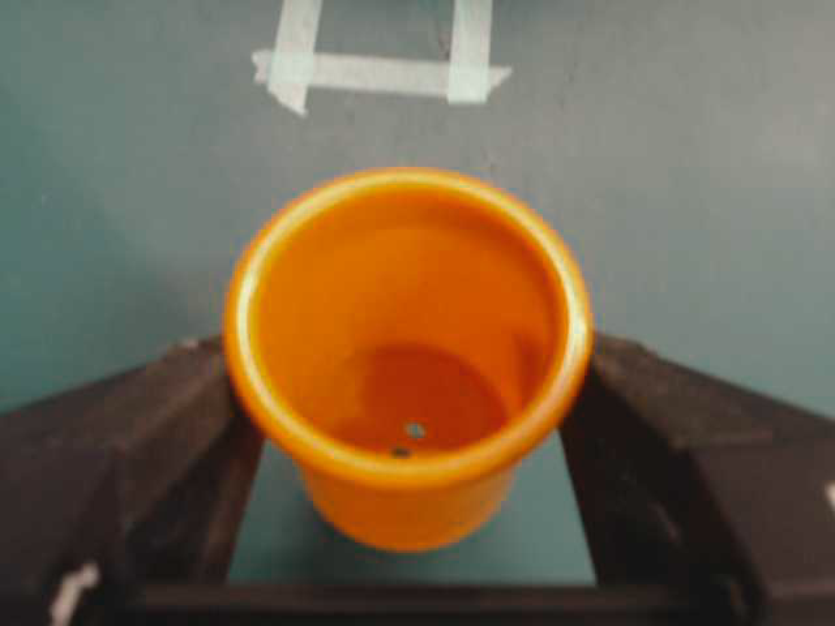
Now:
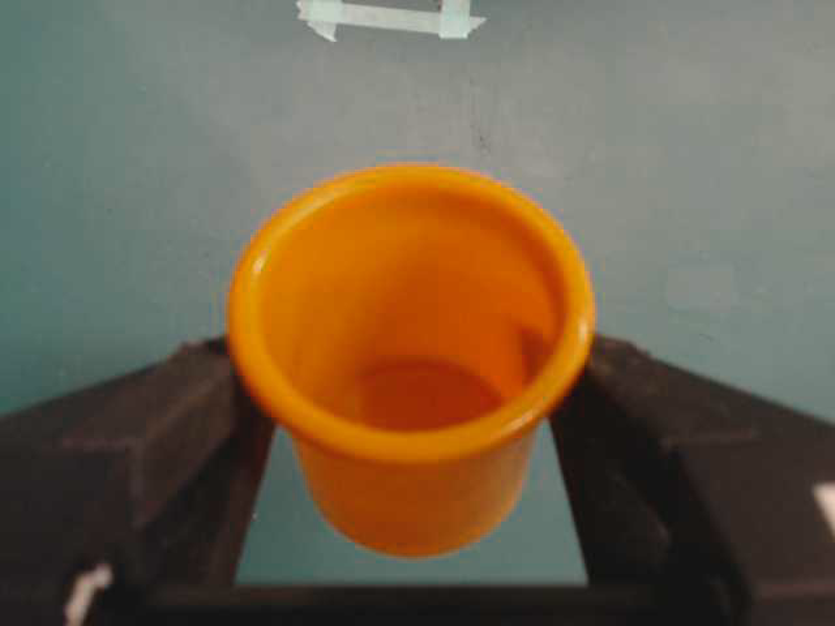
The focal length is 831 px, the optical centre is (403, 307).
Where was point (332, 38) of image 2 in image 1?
[301, 109]
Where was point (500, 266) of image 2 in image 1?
moved
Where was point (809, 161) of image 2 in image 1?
out of view
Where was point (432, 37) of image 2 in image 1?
[438, 101]
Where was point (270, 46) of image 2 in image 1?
[218, 125]
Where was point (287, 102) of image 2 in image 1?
[242, 212]
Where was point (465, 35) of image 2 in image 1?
[482, 98]
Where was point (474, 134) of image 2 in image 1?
hidden
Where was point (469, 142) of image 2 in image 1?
hidden
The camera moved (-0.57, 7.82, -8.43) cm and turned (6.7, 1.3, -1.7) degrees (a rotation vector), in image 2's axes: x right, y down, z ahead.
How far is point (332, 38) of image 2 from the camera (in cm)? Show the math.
In image 1: (301, 109)
Lens distortion: small
With the camera's turn undone = (301, 109) rotated by (-6.7, -1.3, 1.7) degrees = (289, 206)
Disparity in y = 206 - 38 = 168 px
Pixels from centre = 206 - 307 = -101 px
Depth = (focal length × move down - pixels from centre × move ahead) / disparity = (831 × 7.82 - (-101) × (-8.43)) / 168 = (6498.42 - 851.43) / 168 = 5646.99 / 168 = 33.6 cm
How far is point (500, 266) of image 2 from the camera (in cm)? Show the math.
In image 1: it moved, so can't triangulate
Depth by eye ≈ 14.5 cm
